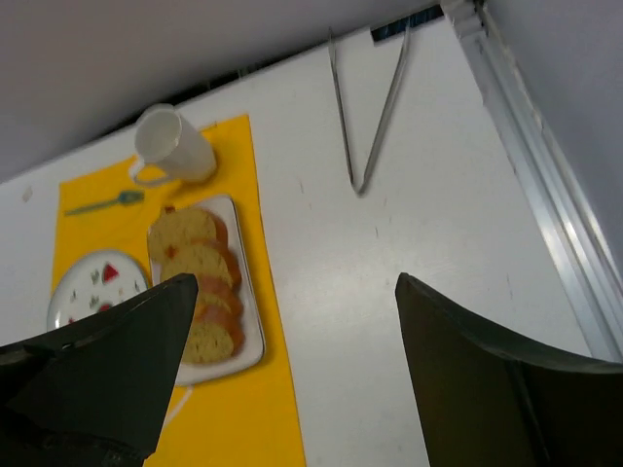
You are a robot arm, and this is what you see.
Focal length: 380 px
[request] Which is the more distant of the bread slice located at x=215, y=336 and the round plate located at x=107, y=276?
A. the bread slice B. the round plate
[reply] B
[request] Ignore everything else; how wide is the white cup located at x=167, y=143?
A. 10 centimetres B. 5 centimetres
[reply] A
[request] Work out how far the white cup located at x=167, y=143 is from the camera's viewpoint.
A. 56 centimetres B. 131 centimetres C. 37 centimetres D. 86 centimetres
[reply] A
